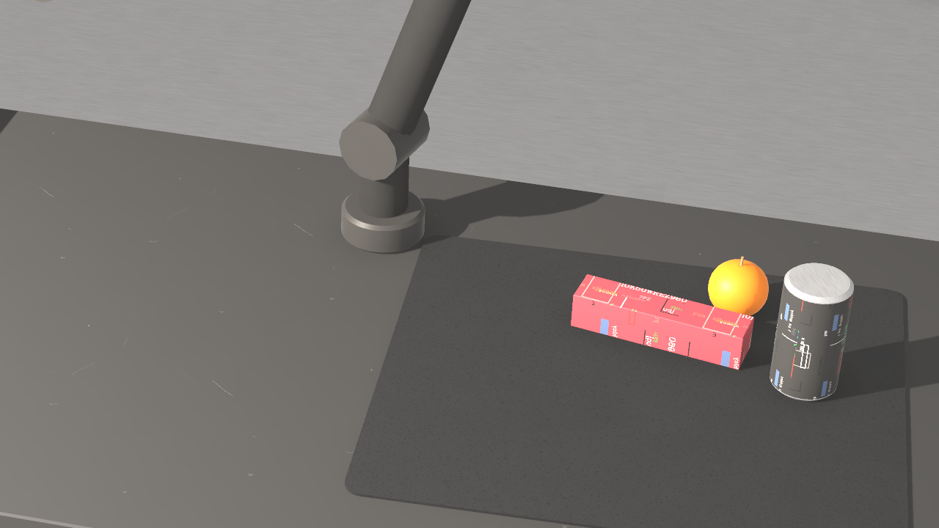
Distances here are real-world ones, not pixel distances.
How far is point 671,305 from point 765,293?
10.3 centimetres

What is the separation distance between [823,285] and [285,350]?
52.7 cm

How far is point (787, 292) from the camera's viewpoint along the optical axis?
196.4 cm

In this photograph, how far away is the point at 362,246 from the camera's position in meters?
2.199

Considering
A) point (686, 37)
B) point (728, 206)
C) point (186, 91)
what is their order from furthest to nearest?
point (686, 37) > point (186, 91) > point (728, 206)

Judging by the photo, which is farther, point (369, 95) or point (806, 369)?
point (369, 95)

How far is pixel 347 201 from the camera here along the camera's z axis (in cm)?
222.1

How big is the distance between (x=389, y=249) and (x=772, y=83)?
2.179 metres

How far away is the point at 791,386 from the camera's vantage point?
2005 mm

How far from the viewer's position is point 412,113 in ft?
6.957

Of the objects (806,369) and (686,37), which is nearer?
(806,369)

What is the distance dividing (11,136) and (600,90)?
1.980 m

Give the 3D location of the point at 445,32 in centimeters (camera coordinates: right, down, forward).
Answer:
(-2.3, -22.8, 205.0)

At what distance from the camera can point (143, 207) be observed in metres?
2.259

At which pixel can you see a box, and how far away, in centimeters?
[662,321], 205.6 centimeters

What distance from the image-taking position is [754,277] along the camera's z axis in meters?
2.096

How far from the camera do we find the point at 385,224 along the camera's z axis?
218.6 centimetres

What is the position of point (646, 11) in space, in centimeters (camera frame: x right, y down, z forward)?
(38.1, -54.3, 447.9)
